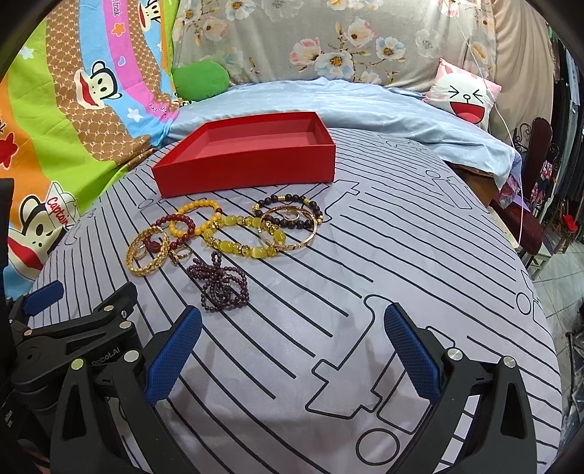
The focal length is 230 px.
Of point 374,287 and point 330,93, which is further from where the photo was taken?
point 330,93

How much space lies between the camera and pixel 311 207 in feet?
0.788

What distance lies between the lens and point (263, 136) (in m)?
0.431

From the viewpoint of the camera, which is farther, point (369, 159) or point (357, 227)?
point (369, 159)

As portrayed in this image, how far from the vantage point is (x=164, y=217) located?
0.236 metres

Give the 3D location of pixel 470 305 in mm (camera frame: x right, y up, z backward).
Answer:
(147, -50, -141)

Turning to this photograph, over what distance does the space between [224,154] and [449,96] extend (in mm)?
1177

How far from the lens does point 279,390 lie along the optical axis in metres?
0.115

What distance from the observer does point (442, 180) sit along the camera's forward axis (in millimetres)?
285

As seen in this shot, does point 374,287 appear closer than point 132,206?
Yes

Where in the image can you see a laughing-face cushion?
(464,95)

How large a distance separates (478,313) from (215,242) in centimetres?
24.4

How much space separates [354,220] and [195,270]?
0.519 feet

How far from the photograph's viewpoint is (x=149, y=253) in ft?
0.682

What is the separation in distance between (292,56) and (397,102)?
2.234 feet

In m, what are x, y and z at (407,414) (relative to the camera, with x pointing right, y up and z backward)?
(0.068, -0.101, -0.094)

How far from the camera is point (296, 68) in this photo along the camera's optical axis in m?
1.004

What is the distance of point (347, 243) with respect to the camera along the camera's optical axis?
202 mm
